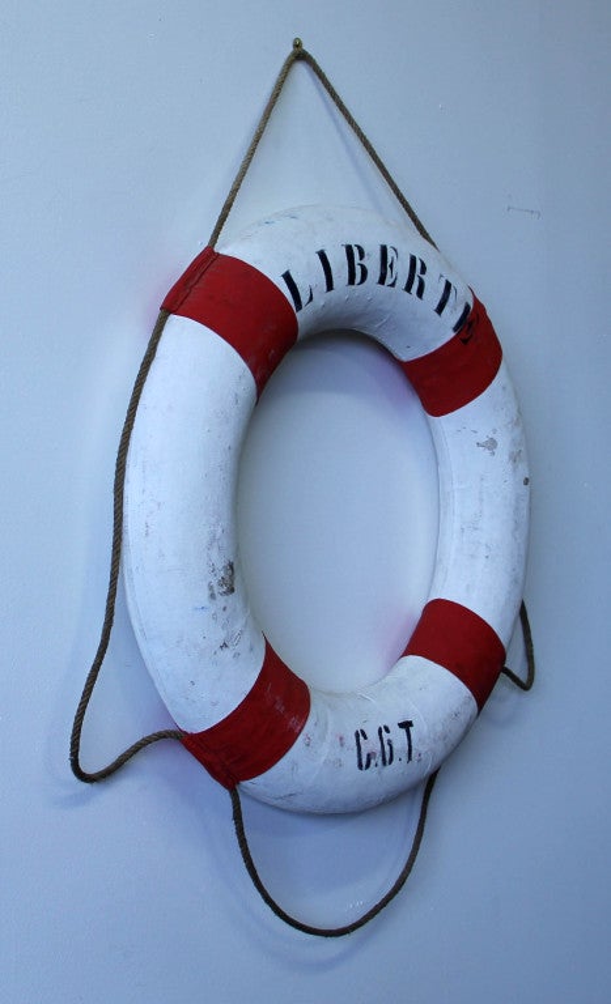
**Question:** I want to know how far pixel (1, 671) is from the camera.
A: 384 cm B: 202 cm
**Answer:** B

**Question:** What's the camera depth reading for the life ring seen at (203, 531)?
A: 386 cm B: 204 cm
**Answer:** B

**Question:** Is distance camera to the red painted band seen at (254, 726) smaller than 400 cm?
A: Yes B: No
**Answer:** A

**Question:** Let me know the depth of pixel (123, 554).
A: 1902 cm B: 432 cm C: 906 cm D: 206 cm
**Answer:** D

